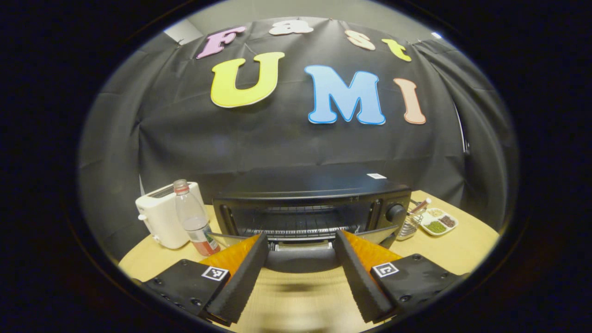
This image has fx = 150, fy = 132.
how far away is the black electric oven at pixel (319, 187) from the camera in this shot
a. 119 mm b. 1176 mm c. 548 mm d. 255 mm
d.
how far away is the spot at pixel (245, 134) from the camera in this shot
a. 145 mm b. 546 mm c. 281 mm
b.
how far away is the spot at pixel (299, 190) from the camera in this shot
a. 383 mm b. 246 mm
b.
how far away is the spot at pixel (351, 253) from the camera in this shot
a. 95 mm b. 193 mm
a.
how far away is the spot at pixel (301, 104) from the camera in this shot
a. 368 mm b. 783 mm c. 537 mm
c.
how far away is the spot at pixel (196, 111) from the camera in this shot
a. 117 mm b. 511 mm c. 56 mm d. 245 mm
b.
